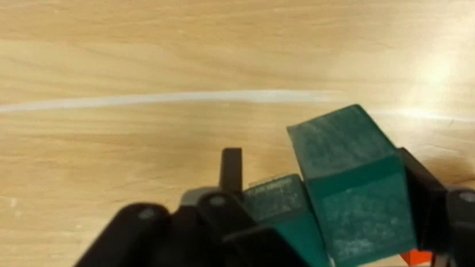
How long is the grey-faced green block seen at (x=351, y=165) in actual size (mm)? 57
Would you mind estimating how wide the grey-faced green block seen at (x=351, y=165) is (mm)? 30
